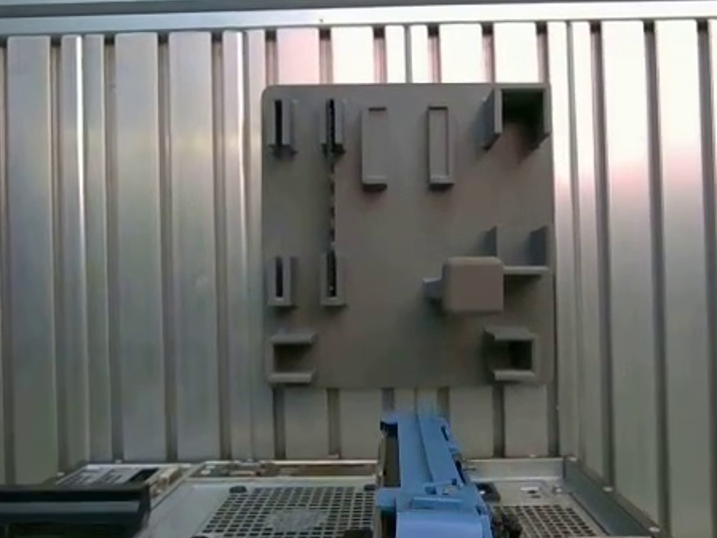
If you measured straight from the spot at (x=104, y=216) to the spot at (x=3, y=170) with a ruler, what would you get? 3.3 inches
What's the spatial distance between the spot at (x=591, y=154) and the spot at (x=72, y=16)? Close to 15.5 inches.
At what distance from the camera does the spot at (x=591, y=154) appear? I'd say 17.9 inches.
